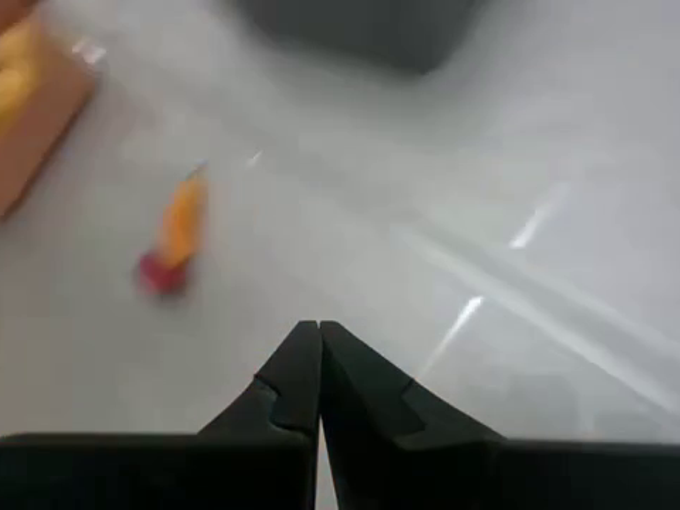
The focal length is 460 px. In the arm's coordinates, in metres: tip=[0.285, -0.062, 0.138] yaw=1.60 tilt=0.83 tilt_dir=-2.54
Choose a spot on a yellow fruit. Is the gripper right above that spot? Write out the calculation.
Yellow fruit: pixel (7, 91)
Going straight down, the gripper lands at: (444, 371)
Gap right in the image: about -0.329 m
Gap up in the image: about 0.245 m
Image right, in the arm's axes = (cos(yaw), sin(yaw)) = (cos(1.60), sin(1.60)) = (-0.029, 1.000)
Image up, in the arm's axes = (-sin(yaw), cos(yaw)) = (-1.000, -0.029)
Move = gap right * image right + gap up * image up = -0.329 * (-0.029, 1.000) + 0.245 * (-1.000, -0.029) = (-0.235, -0.336) m
Goal = tip + move = (0.285, -0.062) + (-0.235, -0.336) = (0.050, -0.398) m
Distance to move = sqrt((-0.235)^2 + (-0.336)^2) = 0.410 m
Lined up (within 0.02 m)? 0.410 >= 0.02, so no
